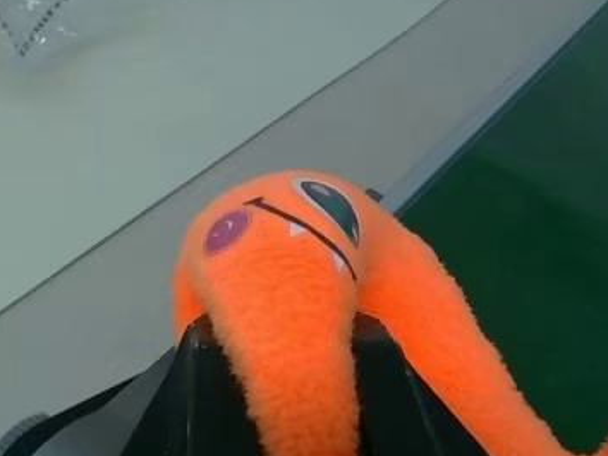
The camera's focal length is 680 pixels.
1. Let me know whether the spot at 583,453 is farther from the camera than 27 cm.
Nope
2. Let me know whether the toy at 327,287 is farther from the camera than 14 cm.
Nope
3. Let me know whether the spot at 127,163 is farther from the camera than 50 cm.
Nope
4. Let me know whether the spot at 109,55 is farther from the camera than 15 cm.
Yep
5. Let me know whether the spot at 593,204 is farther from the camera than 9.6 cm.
Yep
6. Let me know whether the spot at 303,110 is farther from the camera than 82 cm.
Nope
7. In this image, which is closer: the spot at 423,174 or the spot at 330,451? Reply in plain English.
That would be the spot at 330,451.
